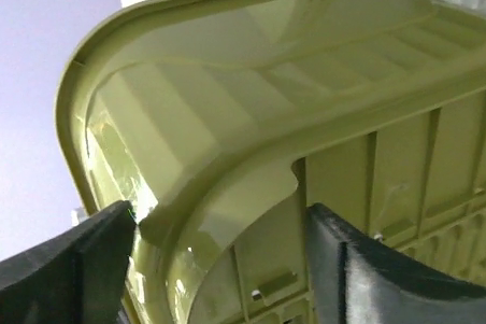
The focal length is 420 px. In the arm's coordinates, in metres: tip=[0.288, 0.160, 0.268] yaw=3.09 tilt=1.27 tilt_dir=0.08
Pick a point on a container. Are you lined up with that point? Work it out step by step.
Container: at (226, 108)
Going straight down, the gripper lands at: (227, 201)
Error right in the picture ≈ -0.038 m
Error up in the picture ≈ 0.003 m
Picture right, in the arm's axes = (cos(yaw), sin(yaw)) = (cos(3.09), sin(3.09)) = (-0.999, 0.052)
Picture up, in the arm's axes = (-sin(yaw), cos(yaw)) = (-0.052, -0.999)
Move = error right * picture right + error up * picture up = -0.038 * (-0.999, 0.052) + 0.003 * (-0.052, -0.999) = (0.038, -0.005) m
Goal = tip + move = (0.288, 0.160) + (0.038, -0.005) = (0.326, 0.155) m
Distance to move = sqrt(0.038^2 + (-0.005)^2) = 0.038 m
Lined up (within 0.02 m)? 0.038 >= 0.02, so no
